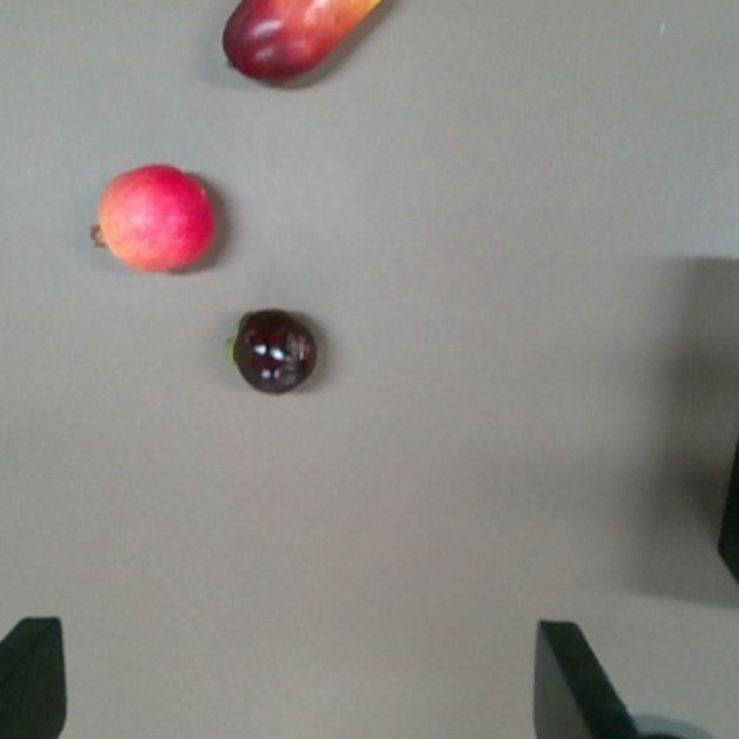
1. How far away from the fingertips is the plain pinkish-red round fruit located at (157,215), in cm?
42.6 cm
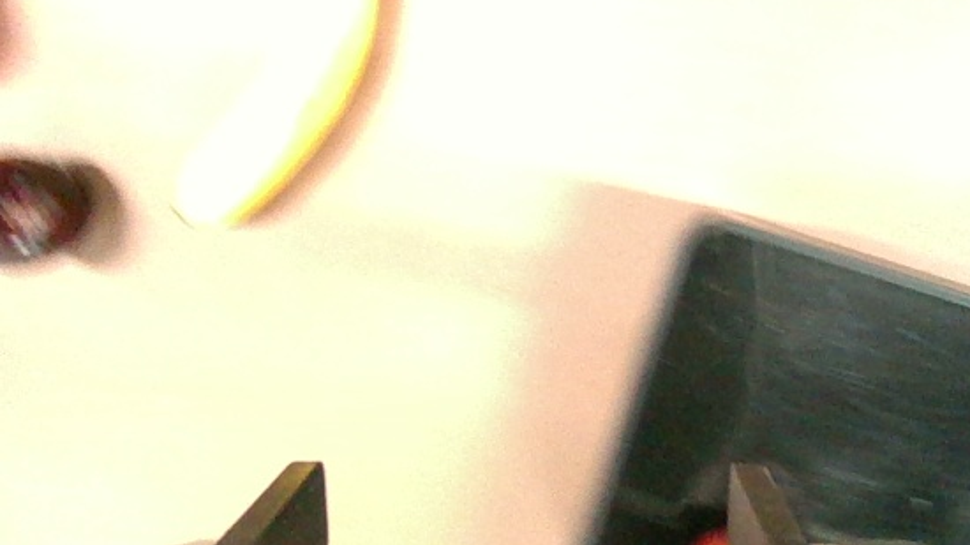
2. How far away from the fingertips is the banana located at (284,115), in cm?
25.1 cm
